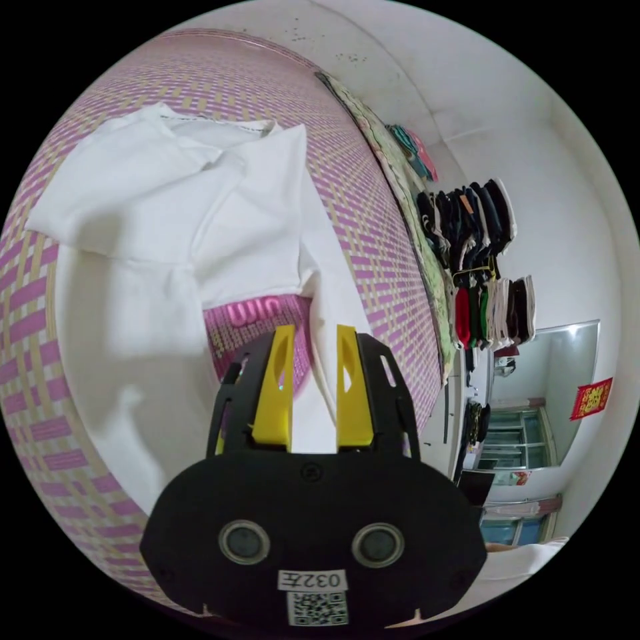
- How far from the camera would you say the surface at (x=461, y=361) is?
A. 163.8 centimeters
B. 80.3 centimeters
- A.
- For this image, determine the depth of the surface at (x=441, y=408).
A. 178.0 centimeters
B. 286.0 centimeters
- A.
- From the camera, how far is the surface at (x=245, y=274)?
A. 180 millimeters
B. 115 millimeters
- A.
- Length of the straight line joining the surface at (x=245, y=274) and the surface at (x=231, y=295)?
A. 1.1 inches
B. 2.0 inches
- A.
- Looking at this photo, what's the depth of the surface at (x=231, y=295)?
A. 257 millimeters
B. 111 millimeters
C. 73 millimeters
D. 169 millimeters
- D.
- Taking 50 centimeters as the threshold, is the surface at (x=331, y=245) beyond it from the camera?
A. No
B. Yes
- A.
